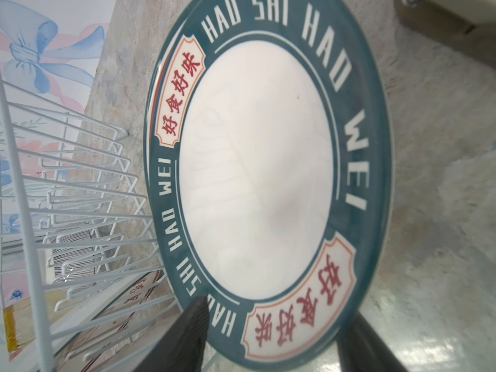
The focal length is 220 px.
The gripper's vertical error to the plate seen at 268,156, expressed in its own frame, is 4.1 cm up.
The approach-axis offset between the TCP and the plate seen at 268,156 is 6.4 cm.
